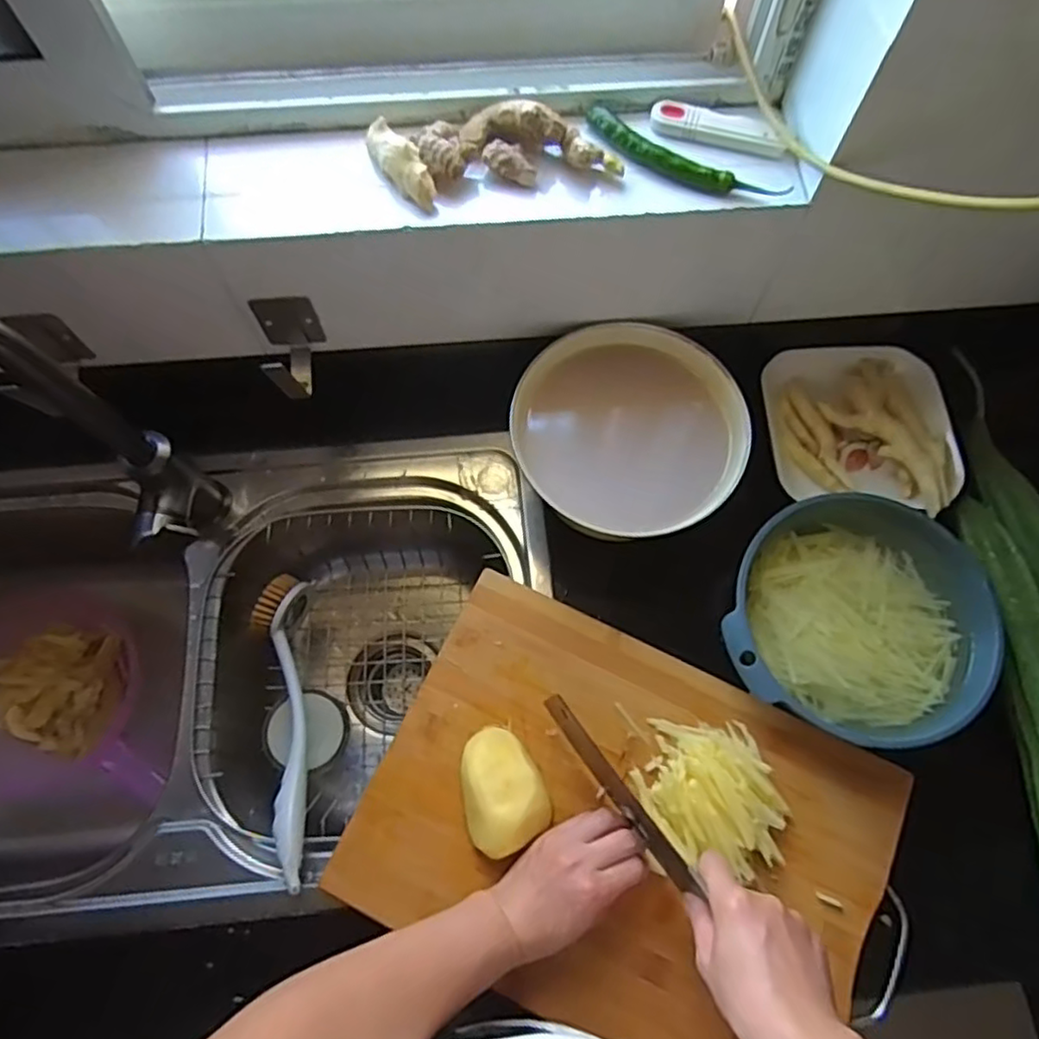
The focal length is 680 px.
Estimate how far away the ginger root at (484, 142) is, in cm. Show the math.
Opposite edges: (378, 172), (596, 143)
Actual size across the view ≈ 16.0 cm
Apparent size = √((596 - 378)² + (172 - 143)²) = 220 px
Depth = focal length × actual size / apparent size = 680 × 16.0 / 220 = 49.5 cm
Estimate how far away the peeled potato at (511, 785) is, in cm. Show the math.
Opposite edges: (499, 726), (499, 861)
Actual size across the view ≈ 10.5 cm
Apparent size = 861 - 726 = 135 px
Depth = focal length × actual size / apparent size = 680 × 10.5 / 135 = 52.9 cm
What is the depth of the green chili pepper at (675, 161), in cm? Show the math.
Opposite edges: (585, 112), (783, 195)
Actual size across the view ≈ 15.8 cm
Apparent size = √((783 - 585)² + (195 - 112)²) = 215 px
Depth = focal length × actual size / apparent size = 680 × 15.8 / 215 = 50.0 cm
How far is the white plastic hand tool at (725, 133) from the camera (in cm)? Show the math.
Opposite edges: (650, 116), (782, 144)
Actual size across the view ≈ 10.1 cm
Apparent size = √((782 - 650)² + (144 - 116)²) = 135 px
Depth = focal length × actual size / apparent size = 680 × 10.1 / 135 = 50.9 cm
